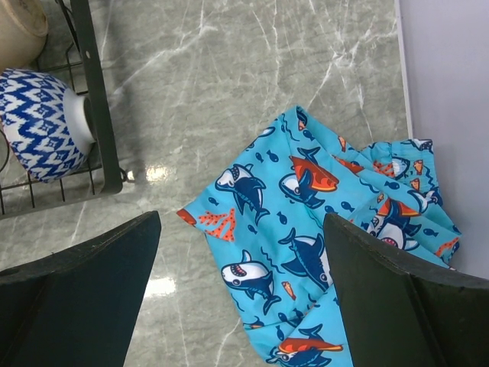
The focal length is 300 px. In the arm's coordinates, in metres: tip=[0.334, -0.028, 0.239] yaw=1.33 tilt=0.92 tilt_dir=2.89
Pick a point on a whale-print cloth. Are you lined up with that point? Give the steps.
Whale-print cloth: pixel (260, 214)
Where the gripper would land if lowered straight down: (245, 205)
Offset right in the picture ≈ 0.018 m
Offset up in the picture ≈ -0.011 m
Picture right, in the arm's axes = (cos(yaw), sin(yaw)) = (cos(1.33), sin(1.33)) = (0.238, 0.971)
Picture up, in the arm's axes = (-sin(yaw), cos(yaw)) = (-0.971, 0.238)
Move = offset right × picture right + offset up × picture up = 0.018 × (0.238, 0.971) + (-0.011) × (-0.971, 0.238) = (0.015, 0.015) m
New position = tip + move = (0.334, -0.028) + (0.015, 0.015) = (0.349, -0.013) m
Length of the move = √(0.015² + 0.015²) = 0.021 m
Lined up (within 0.02 m)? 0.021 ≥ 0.02, so no
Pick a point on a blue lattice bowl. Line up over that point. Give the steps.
Blue lattice bowl: pixel (46, 130)
Where the gripper would land if lowered straight down: (245, 205)
Offset right in the picture ≈ -0.180 m
Offset up in the picture ≈ 0.070 m
Picture right, in the arm's axes = (cos(yaw), sin(yaw)) = (cos(1.33), sin(1.33)) = (0.238, 0.971)
Picture up, in the arm's axes = (-sin(yaw), cos(yaw)) = (-0.971, 0.238)
Move = offset right × picture right + offset up × picture up = -0.180 × (0.238, 0.971) + 0.070 × (-0.971, 0.238) = (-0.111, -0.158) m
New position = tip + move = (0.334, -0.028) + (-0.111, -0.158) = (0.223, -0.186) m
Length of the move = √((-0.111)² + (-0.158)²) = 0.193 m
Lined up to begin with (within 0.02 m)? 0.193 ≥ 0.02, so no
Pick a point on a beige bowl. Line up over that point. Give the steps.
Beige bowl: pixel (23, 17)
Where the gripper would land if lowered straight down: (245, 205)
Offset right in the picture ≈ -0.223 m
Offset up in the picture ≈ 0.189 m
Picture right, in the arm's axes = (cos(yaw), sin(yaw)) = (cos(1.33), sin(1.33)) = (0.238, 0.971)
Picture up, in the arm's axes = (-sin(yaw), cos(yaw)) = (-0.971, 0.238)
Move = offset right × picture right + offset up × picture up = -0.223 × (0.238, 0.971) + 0.189 × (-0.971, 0.238) = (-0.237, -0.172) m
New position = tip + move = (0.334, -0.028) + (-0.237, -0.172) = (0.097, -0.200) m
Length of the move = √((-0.237)² + (-0.172)²) = 0.293 m
Lined up to begin with (within 0.02 m)? 0.293 ≥ 0.02, so no
